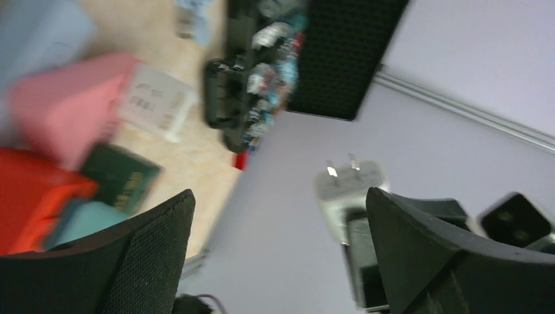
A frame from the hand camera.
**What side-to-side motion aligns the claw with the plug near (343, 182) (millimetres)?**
36 mm right

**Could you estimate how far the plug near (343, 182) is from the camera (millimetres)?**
163 mm

